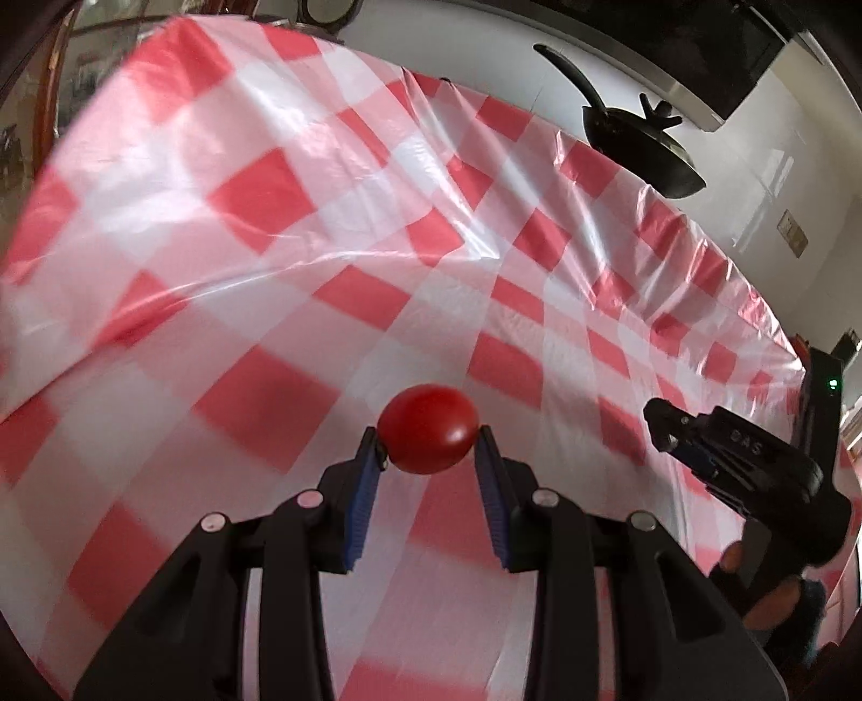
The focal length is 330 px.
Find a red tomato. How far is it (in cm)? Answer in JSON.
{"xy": [429, 424], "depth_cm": 11.3}
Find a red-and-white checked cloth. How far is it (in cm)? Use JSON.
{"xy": [276, 229], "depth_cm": 19.2}
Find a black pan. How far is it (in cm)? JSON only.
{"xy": [630, 139], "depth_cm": 41.1}
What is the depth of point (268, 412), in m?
0.14
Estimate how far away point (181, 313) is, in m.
0.15
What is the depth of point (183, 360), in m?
0.14
